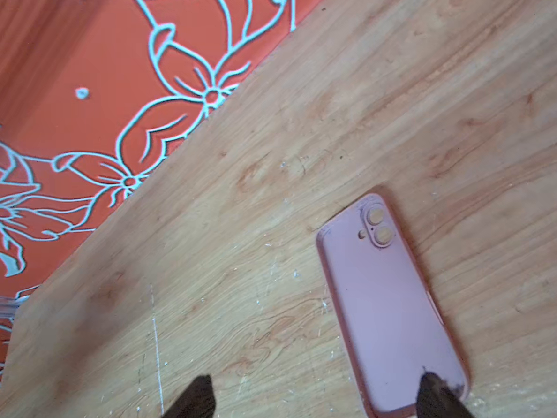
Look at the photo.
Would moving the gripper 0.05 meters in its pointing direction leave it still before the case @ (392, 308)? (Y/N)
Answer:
Y.
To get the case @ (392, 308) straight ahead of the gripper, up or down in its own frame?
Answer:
Down.
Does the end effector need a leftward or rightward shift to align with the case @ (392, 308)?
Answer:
right
